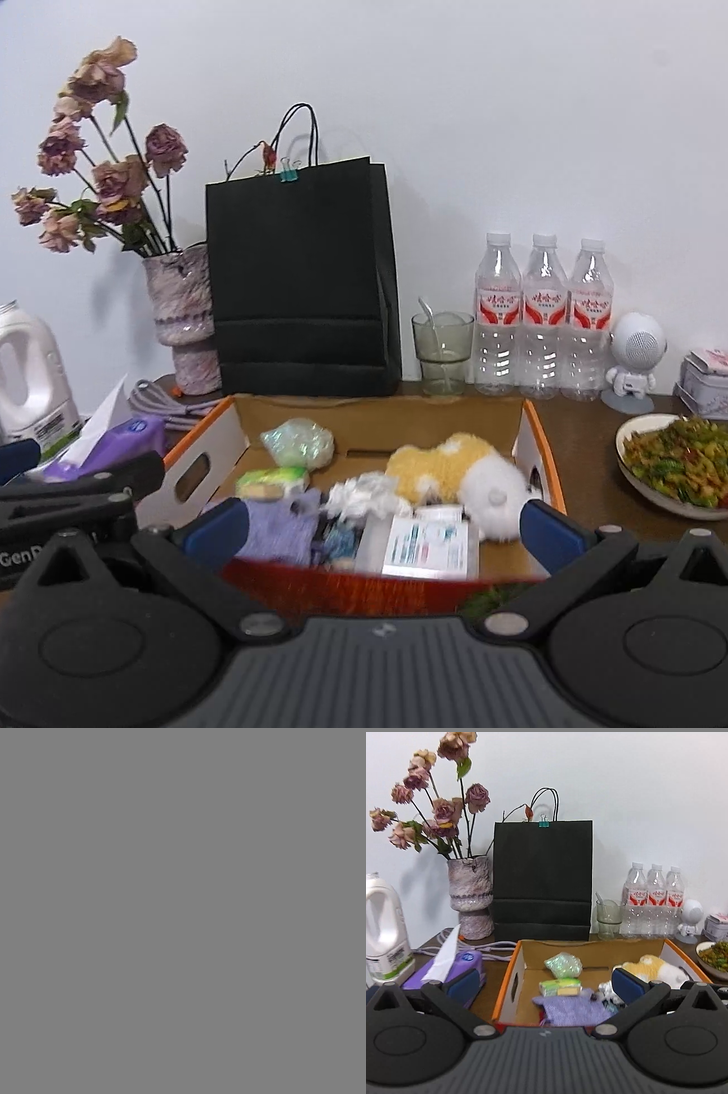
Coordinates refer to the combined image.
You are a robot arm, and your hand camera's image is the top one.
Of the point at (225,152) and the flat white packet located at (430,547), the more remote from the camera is the point at (225,152).
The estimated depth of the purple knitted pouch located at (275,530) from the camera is 30 centimeters.
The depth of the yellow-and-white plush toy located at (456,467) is 33 centimeters.
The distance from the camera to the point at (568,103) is 44 centimeters.
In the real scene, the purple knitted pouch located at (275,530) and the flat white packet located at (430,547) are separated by 12 centimeters, point to point.
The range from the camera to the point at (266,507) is 32 centimeters.
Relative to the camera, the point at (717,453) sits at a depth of 29 centimeters.
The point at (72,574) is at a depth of 7 centimeters.
